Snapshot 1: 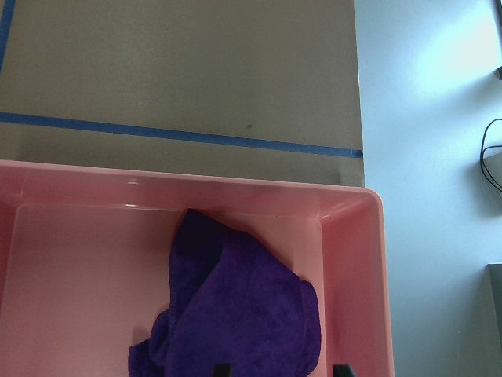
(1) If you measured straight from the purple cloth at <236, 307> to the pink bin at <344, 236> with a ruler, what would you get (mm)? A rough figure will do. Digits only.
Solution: 128
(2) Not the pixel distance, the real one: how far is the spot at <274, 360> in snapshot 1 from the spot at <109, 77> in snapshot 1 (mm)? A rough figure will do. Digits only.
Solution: 329
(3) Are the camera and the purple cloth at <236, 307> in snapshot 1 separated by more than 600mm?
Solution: No
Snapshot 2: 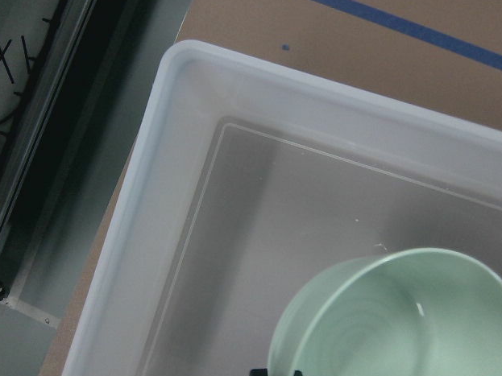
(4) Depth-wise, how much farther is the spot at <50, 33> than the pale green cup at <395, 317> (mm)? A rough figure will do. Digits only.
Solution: 820
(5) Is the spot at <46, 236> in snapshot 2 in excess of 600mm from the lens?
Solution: Yes
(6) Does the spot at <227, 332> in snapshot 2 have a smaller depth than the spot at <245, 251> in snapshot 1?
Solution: Yes
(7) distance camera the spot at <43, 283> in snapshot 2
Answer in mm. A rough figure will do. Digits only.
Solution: 1190
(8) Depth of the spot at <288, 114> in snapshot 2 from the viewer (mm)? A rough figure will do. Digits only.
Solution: 241
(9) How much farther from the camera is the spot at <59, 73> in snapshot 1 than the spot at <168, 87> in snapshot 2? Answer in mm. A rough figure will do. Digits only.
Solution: 196
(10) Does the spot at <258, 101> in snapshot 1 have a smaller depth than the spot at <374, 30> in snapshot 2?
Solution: No
